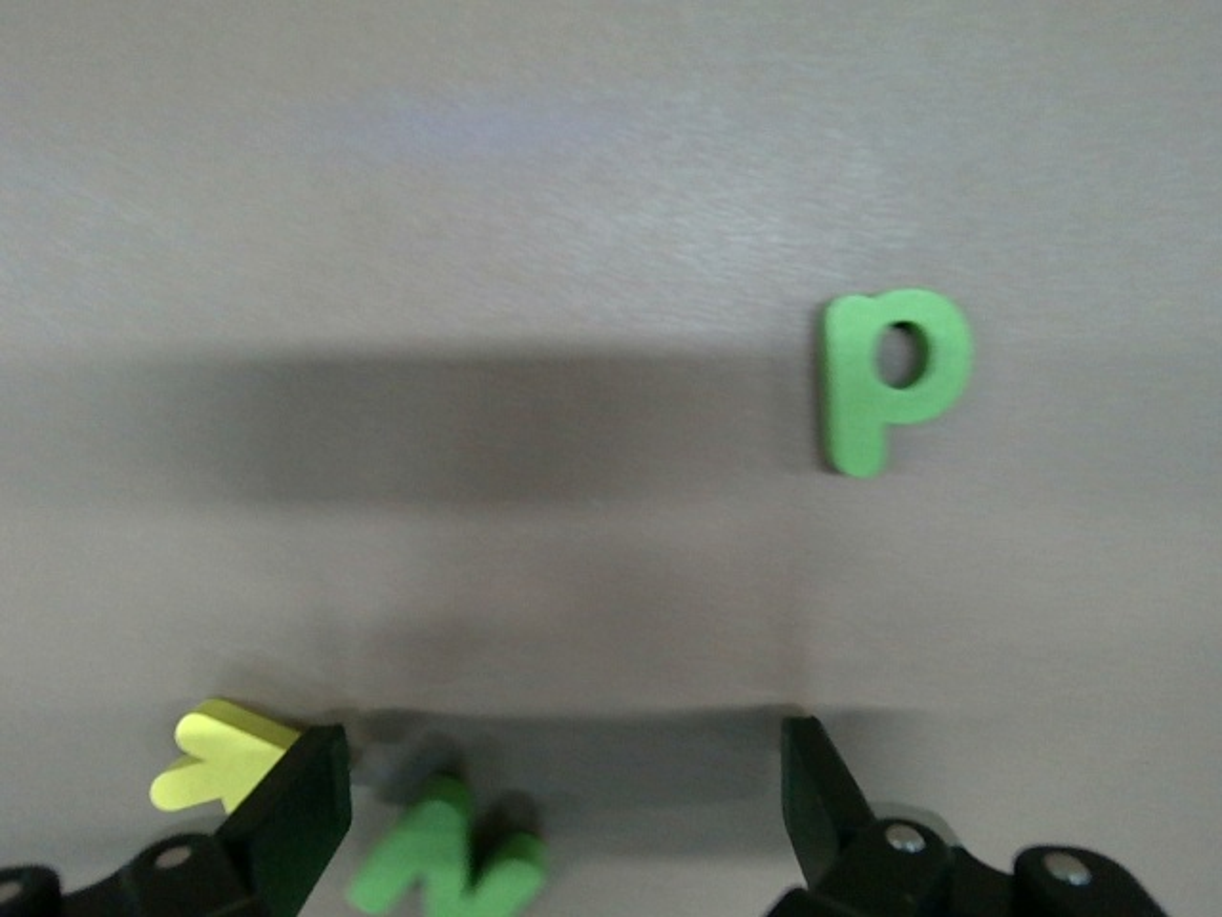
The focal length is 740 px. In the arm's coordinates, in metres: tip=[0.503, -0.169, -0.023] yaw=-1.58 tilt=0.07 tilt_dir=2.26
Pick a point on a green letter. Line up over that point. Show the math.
Green letter: pixel (451, 856)
Going straight down, the gripper lands at: (567, 730)
Error right in the image ≈ -0.021 m
Error up in the image ≈ -0.014 m
Image right, in the arm's axes = (cos(yaw), sin(yaw)) = (cos(-1.58), sin(-1.58)) = (-0.009, -1.000)
Image up, in the arm's axes = (-sin(yaw), cos(yaw)) = (1.000, -0.009)
Move = error right * image right + error up * image up = -0.021 * (-0.009, -1.000) + (-0.014) * (1.000, -0.009) = (-0.014, 0.021) m
Target = tip + move = (0.503, -0.169) + (-0.014, 0.021) = (0.489, -0.148) m
Distance to move = sqrt((-0.014)^2 + 0.021^2) = 0.025 m
Already lined up (within 0.02 m)? 0.025 >= 0.02, so no
